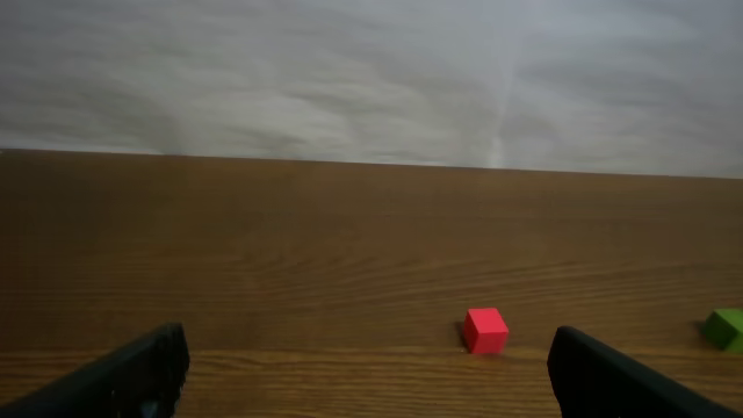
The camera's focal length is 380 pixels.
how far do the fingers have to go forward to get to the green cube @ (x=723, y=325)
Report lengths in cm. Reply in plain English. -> Ignoring sideways offset, the green cube @ (x=723, y=325) is ahead of the fingertips along the tool axis by 19.9 cm.
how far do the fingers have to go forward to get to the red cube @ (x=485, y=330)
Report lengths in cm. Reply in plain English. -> Ignoring sideways offset, the red cube @ (x=485, y=330) is ahead of the fingertips along the tool axis by 16.1 cm.
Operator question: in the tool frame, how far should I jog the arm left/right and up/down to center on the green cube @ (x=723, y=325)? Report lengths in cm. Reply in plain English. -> The alignment correction needed for the green cube @ (x=723, y=325) in gripper coordinates is 30.6 cm to the right and 16.5 cm down.
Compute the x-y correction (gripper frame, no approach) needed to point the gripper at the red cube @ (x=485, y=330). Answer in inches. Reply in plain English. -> The in-plane displacement from the gripper axis to the red cube @ (x=485, y=330) amounts to 3.5 in to the right and 5.8 in down.
